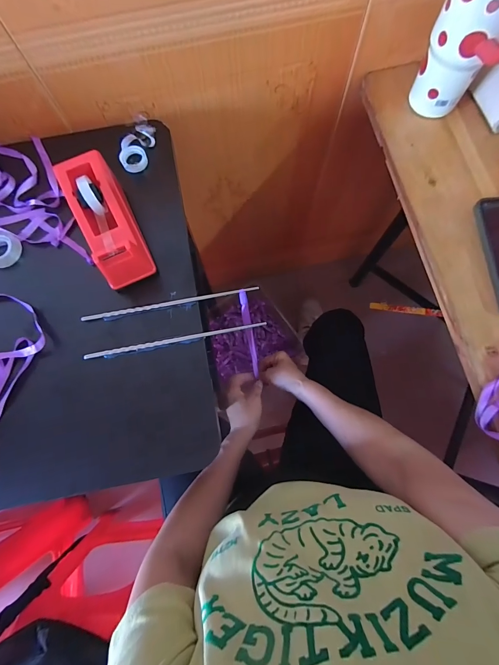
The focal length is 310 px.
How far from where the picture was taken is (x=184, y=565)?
1.213 feet

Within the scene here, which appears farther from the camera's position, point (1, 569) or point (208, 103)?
point (1, 569)

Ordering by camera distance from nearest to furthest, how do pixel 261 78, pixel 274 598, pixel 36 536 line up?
pixel 274 598, pixel 261 78, pixel 36 536

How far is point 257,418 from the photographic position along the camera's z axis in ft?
1.764

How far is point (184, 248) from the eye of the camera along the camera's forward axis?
412 millimetres

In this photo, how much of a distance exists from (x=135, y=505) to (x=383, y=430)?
98.0 cm

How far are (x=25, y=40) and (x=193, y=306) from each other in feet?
1.256

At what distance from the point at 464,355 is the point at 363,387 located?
9.48 inches

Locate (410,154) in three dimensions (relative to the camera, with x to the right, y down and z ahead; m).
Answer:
(0.245, -0.271, 0.471)

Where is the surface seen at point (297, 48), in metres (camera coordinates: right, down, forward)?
(0.071, -0.415, 0.453)

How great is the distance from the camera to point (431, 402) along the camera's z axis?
776 mm

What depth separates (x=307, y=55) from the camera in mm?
466

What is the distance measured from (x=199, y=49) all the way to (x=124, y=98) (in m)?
0.131

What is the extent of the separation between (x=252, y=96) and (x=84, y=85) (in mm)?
249

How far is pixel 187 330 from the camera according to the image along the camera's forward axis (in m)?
0.386

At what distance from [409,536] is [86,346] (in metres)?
0.396

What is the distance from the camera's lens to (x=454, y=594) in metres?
0.209

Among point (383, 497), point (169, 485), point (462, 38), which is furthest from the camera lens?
point (169, 485)

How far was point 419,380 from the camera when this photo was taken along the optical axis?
0.795 meters

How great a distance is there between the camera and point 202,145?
1.874ft

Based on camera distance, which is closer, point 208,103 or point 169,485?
point 208,103

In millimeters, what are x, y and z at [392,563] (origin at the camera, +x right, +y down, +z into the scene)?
(111, 179, 241)
